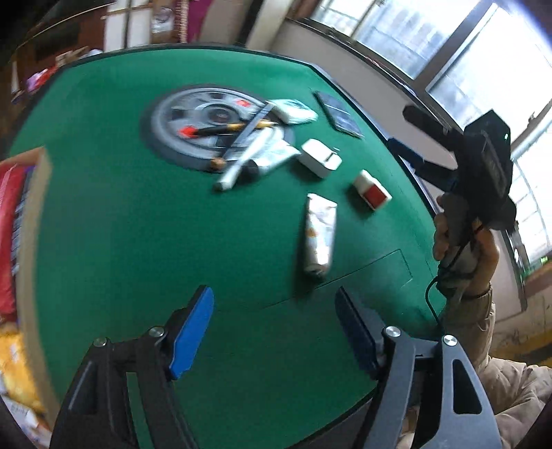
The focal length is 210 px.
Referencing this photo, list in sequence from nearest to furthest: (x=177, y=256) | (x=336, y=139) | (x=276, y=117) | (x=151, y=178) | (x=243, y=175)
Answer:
1. (x=177, y=256)
2. (x=151, y=178)
3. (x=243, y=175)
4. (x=276, y=117)
5. (x=336, y=139)

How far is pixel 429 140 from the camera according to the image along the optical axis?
85.7cm

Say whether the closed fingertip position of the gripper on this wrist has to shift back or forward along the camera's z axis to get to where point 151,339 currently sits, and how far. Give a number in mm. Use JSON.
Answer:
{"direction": "back", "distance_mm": 66}

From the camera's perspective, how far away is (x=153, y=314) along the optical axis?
138mm

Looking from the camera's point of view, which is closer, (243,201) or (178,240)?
(178,240)

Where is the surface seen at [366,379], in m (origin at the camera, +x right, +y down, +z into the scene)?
(0.097, 0.156, 0.170)

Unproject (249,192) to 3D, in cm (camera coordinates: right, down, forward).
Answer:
(-2.7, -4.3, 22.5)

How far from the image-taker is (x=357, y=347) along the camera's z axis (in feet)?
0.250

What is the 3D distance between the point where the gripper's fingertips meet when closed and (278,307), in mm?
57

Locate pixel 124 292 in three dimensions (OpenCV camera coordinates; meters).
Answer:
(-0.122, 0.048, 0.136)

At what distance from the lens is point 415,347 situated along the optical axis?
6.3 cm

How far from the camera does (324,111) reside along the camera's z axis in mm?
399

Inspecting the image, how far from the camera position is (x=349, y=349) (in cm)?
18.1

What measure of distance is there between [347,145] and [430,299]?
12.08 inches

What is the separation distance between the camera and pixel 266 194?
9.11 inches

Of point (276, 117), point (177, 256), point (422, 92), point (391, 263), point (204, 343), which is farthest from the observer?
point (422, 92)

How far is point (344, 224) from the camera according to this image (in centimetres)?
25.5

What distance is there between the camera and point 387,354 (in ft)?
0.203

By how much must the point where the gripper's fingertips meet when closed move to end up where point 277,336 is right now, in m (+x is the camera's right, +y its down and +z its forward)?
(0.003, 0.054, 0.036)

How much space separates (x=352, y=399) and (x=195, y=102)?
0.437m

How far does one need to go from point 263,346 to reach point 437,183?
0.896 ft

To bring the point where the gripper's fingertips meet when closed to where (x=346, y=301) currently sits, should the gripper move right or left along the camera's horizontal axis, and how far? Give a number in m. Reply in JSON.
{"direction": "right", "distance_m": 0.034}

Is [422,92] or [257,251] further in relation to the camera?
[422,92]

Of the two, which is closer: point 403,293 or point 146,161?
point 146,161

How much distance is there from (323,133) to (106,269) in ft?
1.224

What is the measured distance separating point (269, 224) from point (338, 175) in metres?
0.150

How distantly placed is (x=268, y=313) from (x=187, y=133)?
0.228 m
